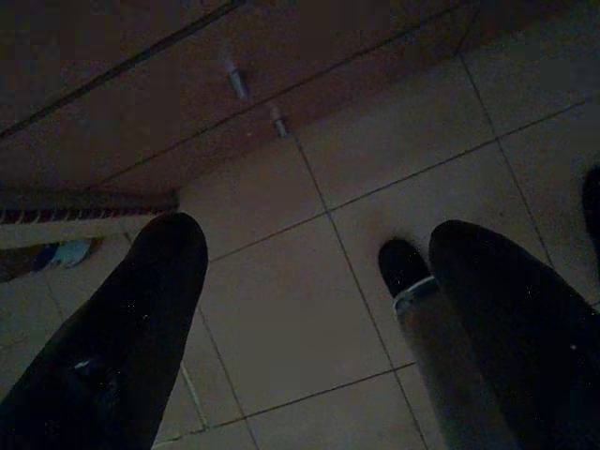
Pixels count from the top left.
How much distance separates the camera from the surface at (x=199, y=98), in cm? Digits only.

36.2

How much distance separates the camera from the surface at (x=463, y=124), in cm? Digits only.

61.4

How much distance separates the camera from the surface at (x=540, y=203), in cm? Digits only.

59.4

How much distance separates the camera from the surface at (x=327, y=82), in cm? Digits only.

47.5

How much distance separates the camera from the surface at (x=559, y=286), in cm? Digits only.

7.1

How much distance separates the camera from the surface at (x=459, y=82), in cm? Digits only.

61.2

